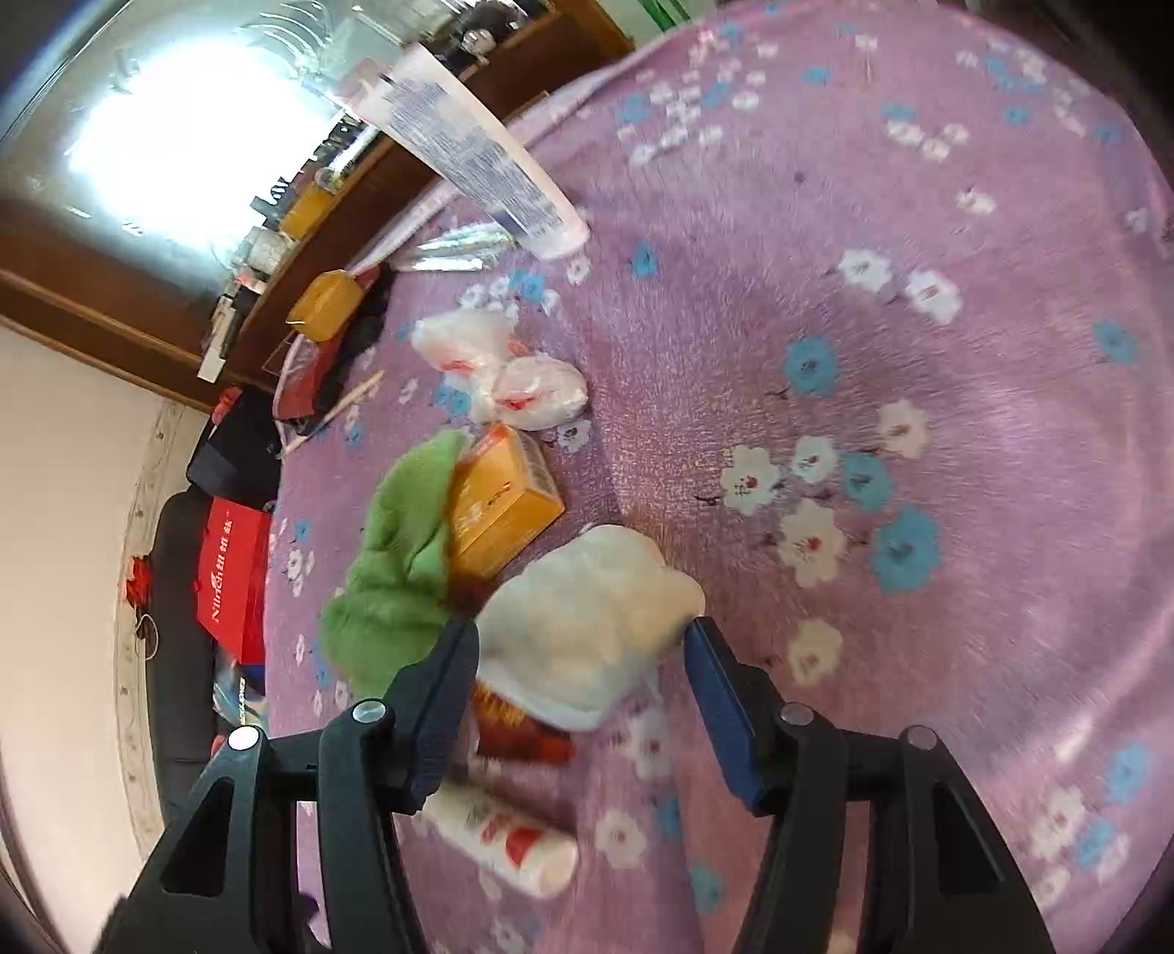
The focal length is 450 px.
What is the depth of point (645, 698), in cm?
15.1
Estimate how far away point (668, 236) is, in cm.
20.2
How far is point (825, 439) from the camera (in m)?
0.139
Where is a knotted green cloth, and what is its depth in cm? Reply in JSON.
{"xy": [389, 617], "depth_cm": 15.9}
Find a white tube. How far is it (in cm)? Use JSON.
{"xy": [536, 859], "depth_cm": 12.6}
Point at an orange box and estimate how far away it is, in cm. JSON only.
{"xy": [507, 498], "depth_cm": 17.9}
